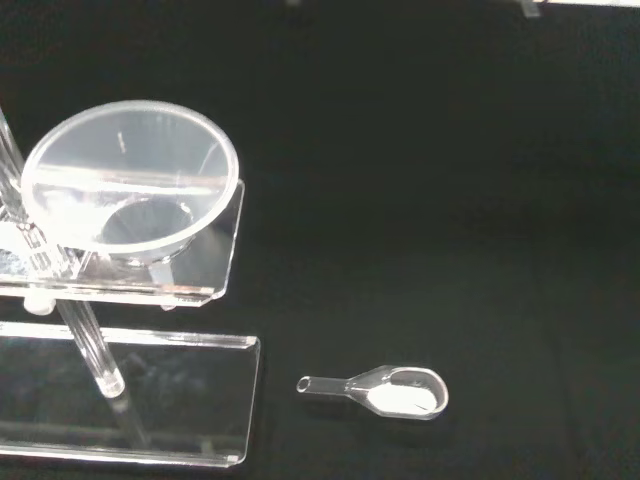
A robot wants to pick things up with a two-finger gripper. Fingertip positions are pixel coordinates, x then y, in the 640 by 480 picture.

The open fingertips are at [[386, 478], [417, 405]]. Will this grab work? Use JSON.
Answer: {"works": false, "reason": "misses"}

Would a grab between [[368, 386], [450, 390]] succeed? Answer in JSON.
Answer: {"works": false, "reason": "finger_hits_object"}

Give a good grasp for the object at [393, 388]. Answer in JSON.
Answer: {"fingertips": [[390, 418], [402, 359]]}

